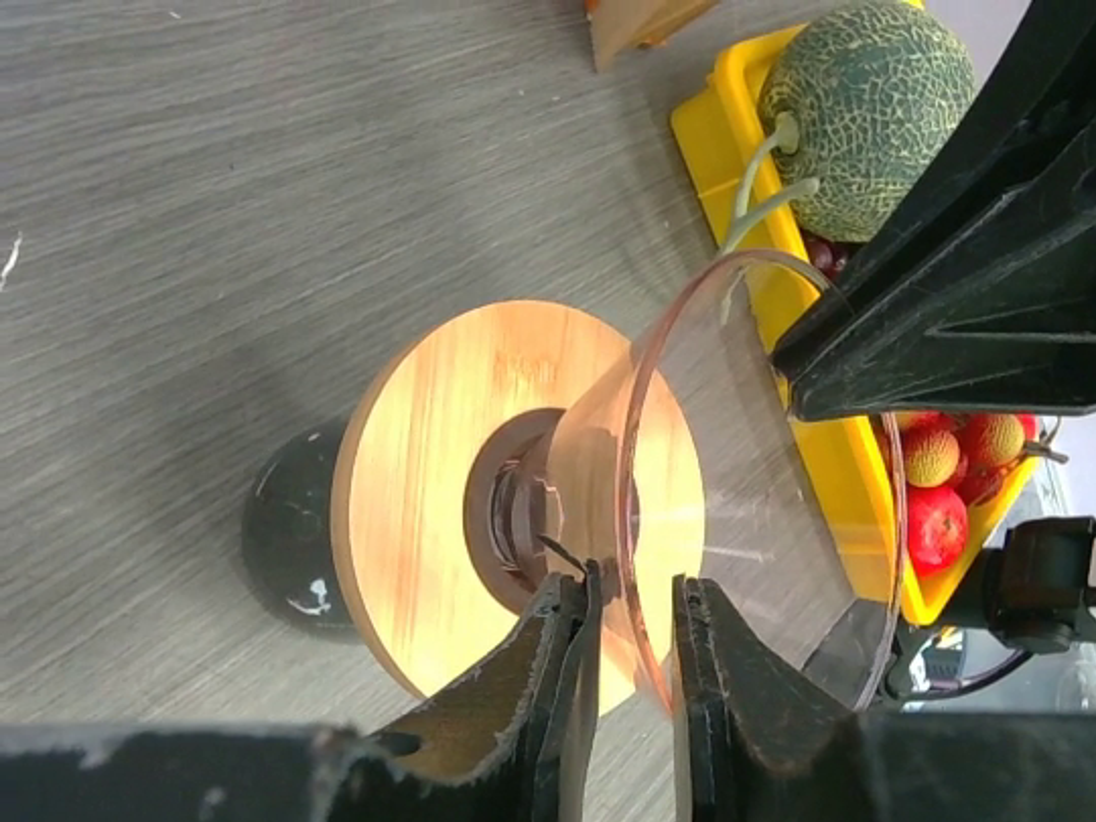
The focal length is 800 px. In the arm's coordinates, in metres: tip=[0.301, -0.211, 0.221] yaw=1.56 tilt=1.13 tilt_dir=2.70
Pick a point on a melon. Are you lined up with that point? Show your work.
Melon: pixel (877, 86)
Where the gripper would land, going straight down: (455, 582)
Error right in the picture ≈ 0.224 m
Error up in the picture ≈ 0.230 m
Picture right, in the arm's axes = (cos(yaw), sin(yaw)) = (cos(1.56), sin(1.56)) = (0.011, 1.000)
Picture up, in the arm's axes = (-sin(yaw), cos(yaw)) = (-1.000, 0.011)
Move = error right · picture right + error up · picture up = 0.224 · (0.011, 1.000) + 0.230 · (-1.000, 0.011) = (-0.228, 0.227) m
Goal = tip + move = (0.301, -0.211) + (-0.228, 0.227) = (0.073, 0.016) m
Distance to move = √((-0.228)² + 0.227²) = 0.322 m
Lined up (within 0.02 m)? 0.322 ≥ 0.02, so no
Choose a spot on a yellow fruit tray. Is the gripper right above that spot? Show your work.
Yellow fruit tray: pixel (719, 130)
Where the gripper would land, going straight down: (455, 582)
Error right in the picture ≈ 0.210 m
Error up in the picture ≈ 0.240 m
Picture right, in the arm's axes = (cos(yaw), sin(yaw)) = (cos(1.56), sin(1.56)) = (0.011, 1.000)
Picture up, in the arm's axes = (-sin(yaw), cos(yaw)) = (-1.000, 0.011)
Move = error right · picture right + error up · picture up = 0.210 · (0.011, 1.000) + 0.240 · (-1.000, 0.011) = (-0.238, 0.213) m
Goal = tip + move = (0.301, -0.211) + (-0.238, 0.213) = (0.063, 0.002) m
Distance to move = √((-0.238)² + 0.213²) = 0.319 m
Lined up (within 0.02 m)? 0.319 ≥ 0.02, so no
